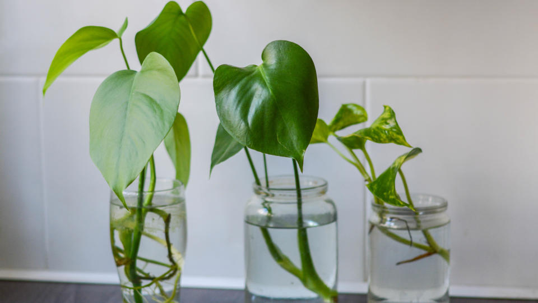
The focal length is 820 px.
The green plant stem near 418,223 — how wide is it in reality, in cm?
0.3 cm
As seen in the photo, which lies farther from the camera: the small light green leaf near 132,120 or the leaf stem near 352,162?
The leaf stem
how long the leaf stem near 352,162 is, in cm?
4.7 cm
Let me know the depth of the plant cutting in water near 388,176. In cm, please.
59.5 cm
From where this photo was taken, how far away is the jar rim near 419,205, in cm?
69.5 cm
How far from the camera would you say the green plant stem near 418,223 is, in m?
0.665 m
